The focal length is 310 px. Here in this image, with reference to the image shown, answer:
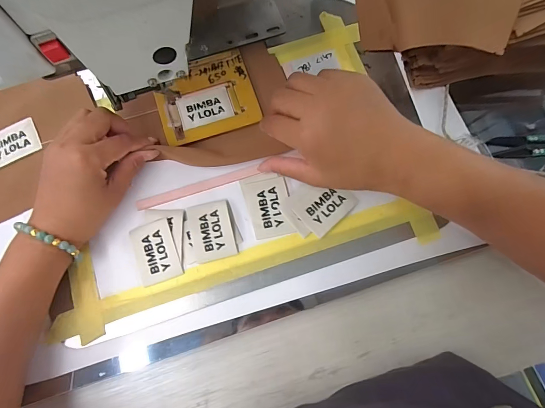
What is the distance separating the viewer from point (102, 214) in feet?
0.92

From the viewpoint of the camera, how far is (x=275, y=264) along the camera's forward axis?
0.990 feet

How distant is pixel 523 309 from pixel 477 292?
0.05 meters

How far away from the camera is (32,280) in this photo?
248 millimetres

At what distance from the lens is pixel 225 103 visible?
338 mm

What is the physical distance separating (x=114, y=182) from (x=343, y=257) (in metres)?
0.23

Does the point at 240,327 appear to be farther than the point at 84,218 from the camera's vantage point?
Yes

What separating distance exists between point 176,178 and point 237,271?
11.5 centimetres

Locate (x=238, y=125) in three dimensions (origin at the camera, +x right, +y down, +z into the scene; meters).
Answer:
(-0.038, -0.085, 0.331)

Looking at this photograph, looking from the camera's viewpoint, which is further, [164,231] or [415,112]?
[415,112]

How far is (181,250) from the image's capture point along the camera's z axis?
0.969 feet

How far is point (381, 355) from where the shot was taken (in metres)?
0.31

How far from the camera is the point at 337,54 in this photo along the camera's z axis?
14.29 inches

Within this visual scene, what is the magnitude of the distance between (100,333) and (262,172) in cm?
21.8

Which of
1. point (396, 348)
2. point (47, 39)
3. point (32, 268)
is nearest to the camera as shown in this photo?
point (47, 39)

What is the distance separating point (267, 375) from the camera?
0.29 m

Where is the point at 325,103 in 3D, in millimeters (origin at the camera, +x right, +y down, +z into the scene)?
(41, -80, 250)

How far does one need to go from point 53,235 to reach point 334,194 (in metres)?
0.26

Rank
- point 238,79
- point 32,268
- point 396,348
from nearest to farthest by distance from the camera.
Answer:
point 32,268 → point 396,348 → point 238,79

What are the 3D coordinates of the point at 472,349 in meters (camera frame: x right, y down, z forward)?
(0.185, 0.137, 0.309)

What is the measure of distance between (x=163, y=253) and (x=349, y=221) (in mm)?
185

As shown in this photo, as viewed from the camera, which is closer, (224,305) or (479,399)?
(479,399)

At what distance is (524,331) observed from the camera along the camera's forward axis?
319 mm
